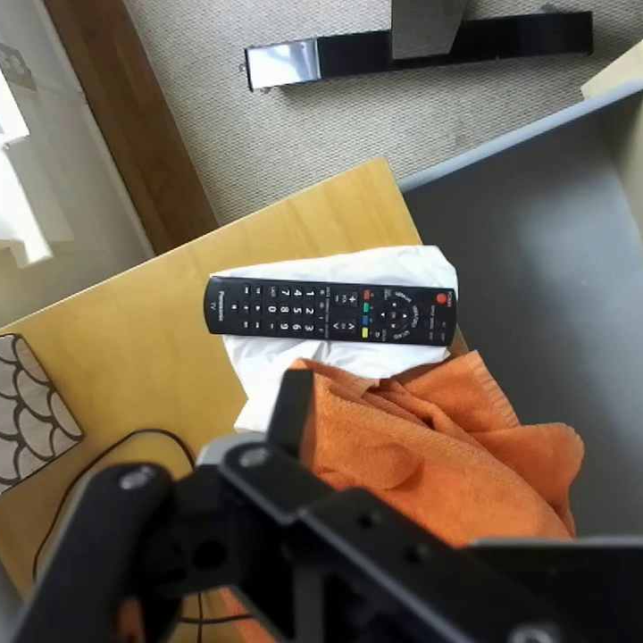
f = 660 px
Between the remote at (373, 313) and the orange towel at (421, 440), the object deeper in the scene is the remote.
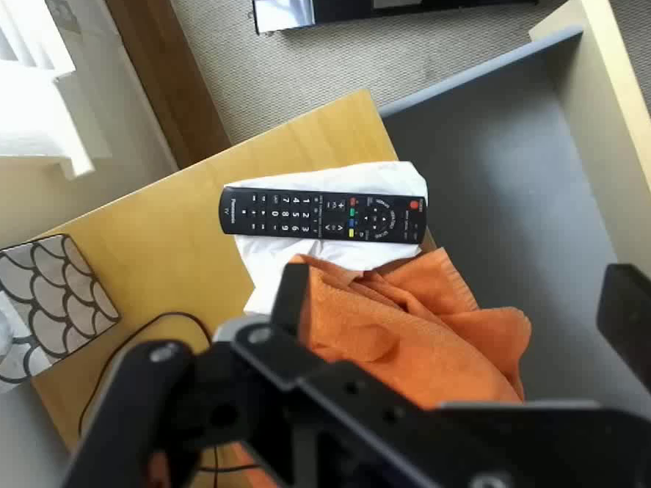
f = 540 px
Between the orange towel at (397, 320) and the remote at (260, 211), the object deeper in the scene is the remote.
